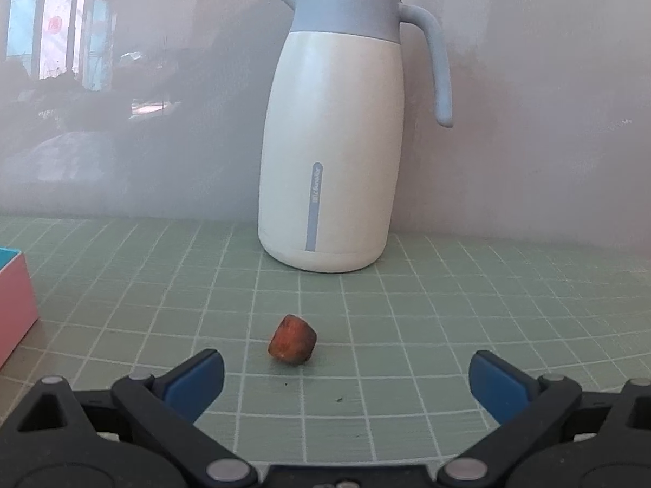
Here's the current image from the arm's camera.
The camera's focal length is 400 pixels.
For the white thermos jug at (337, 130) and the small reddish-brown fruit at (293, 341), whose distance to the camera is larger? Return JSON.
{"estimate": "white thermos jug"}
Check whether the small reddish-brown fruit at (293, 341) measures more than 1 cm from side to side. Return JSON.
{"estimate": true}
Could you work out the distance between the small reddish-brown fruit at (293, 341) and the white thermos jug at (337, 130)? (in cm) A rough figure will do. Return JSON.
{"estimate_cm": 17}
